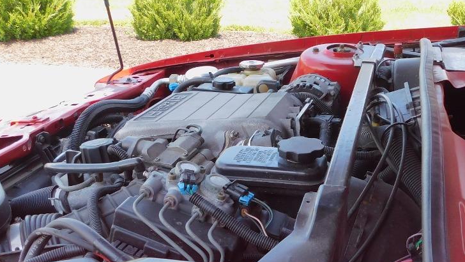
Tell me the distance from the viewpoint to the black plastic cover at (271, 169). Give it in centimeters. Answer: Estimated at 101.5 centimeters.
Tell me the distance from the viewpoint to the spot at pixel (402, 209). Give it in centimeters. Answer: It's about 108.3 centimeters away.
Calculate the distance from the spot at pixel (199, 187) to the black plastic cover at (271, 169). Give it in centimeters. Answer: About 12.1 centimeters.
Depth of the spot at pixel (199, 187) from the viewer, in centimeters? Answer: About 100.2 centimeters from the camera.
